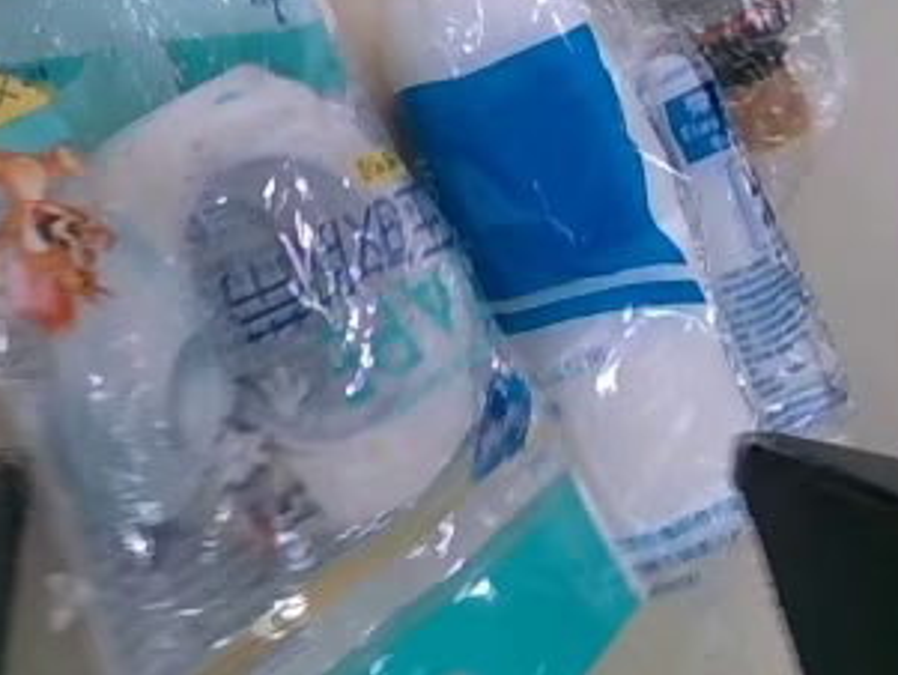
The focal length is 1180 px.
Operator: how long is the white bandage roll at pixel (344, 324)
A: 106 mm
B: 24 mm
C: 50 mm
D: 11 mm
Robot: C
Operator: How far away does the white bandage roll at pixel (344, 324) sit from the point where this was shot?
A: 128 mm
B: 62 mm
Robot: A
